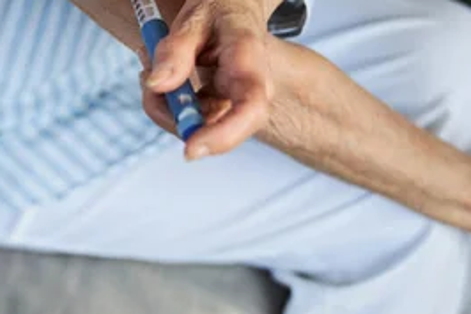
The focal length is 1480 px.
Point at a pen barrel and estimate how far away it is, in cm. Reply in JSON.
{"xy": [177, 94], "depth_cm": 102.9}
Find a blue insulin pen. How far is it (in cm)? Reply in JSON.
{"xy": [153, 39], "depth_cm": 106.8}
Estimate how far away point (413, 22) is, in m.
1.400
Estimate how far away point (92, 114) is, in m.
1.316
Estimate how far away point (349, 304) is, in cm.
137.8
